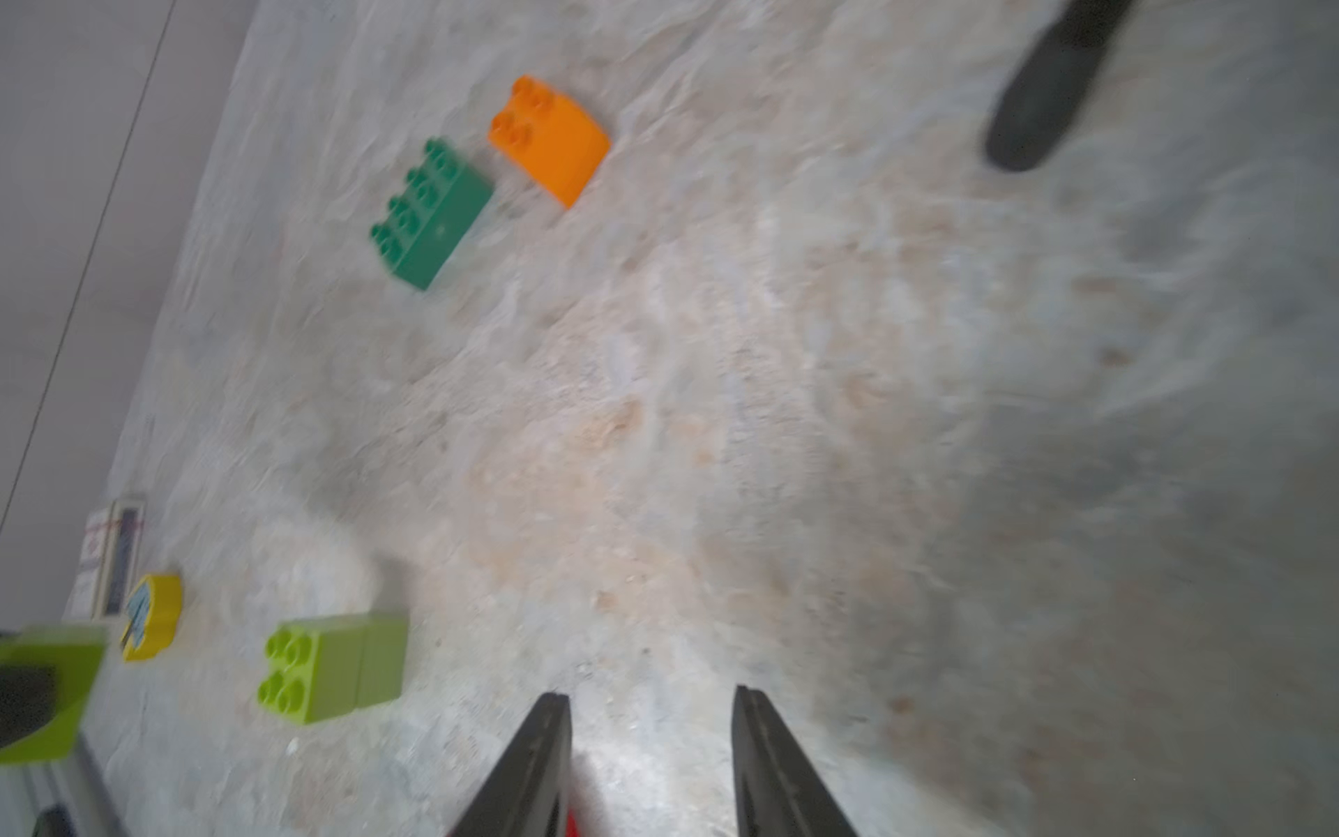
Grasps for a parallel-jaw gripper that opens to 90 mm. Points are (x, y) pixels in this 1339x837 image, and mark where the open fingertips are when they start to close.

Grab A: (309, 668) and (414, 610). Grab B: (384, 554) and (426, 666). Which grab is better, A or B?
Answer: A

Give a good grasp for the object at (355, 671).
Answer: [[338, 605], [391, 718]]

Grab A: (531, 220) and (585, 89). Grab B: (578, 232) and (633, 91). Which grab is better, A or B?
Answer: A

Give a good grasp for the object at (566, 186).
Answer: [[520, 204], [589, 92]]

